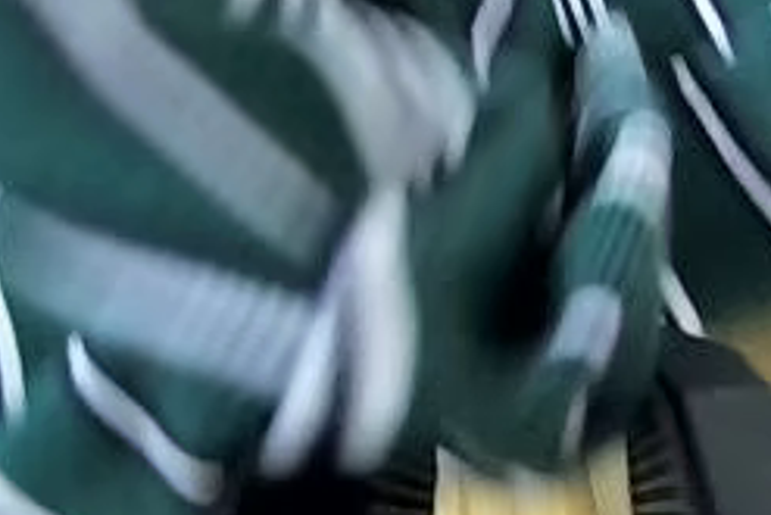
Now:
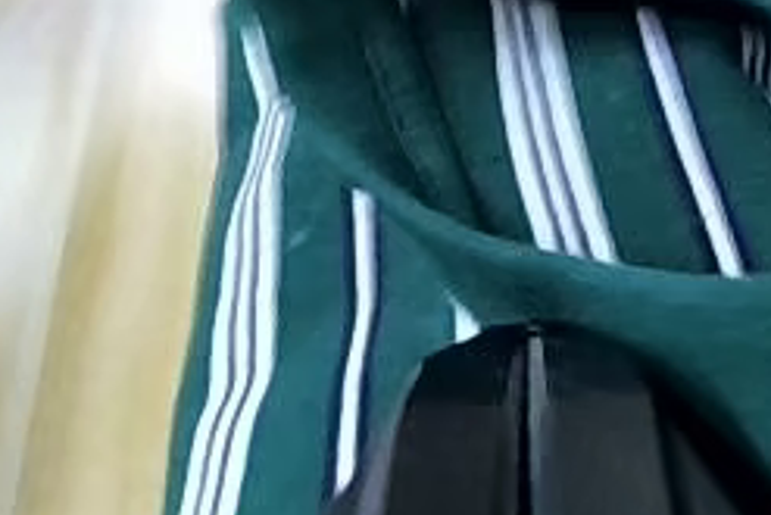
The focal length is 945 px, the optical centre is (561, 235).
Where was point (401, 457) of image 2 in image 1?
on the gripper
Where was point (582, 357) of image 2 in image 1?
moved
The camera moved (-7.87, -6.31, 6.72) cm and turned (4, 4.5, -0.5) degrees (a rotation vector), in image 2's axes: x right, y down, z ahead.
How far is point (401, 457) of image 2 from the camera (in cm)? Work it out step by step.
Same point in image 1: it moves with the camera, so can't triangulate
Depth ≈ 6.7 cm
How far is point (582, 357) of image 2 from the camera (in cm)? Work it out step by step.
Same point in image 1: it moved, so can't triangulate
Depth ≈ 7.6 cm
